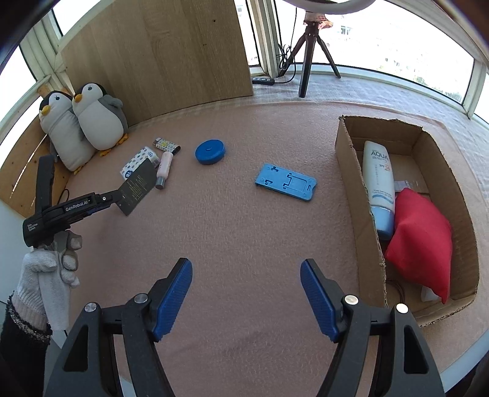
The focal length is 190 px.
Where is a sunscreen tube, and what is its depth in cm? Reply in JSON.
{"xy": [377, 183], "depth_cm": 18.0}
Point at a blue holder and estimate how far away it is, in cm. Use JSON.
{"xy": [286, 182], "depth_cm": 24.0}
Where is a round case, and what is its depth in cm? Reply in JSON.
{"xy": [210, 151], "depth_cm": 28.5}
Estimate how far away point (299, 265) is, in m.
0.193
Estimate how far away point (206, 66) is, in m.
0.322
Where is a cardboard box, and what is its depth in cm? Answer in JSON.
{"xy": [345, 147], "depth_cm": 19.6}
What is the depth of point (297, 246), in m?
0.204
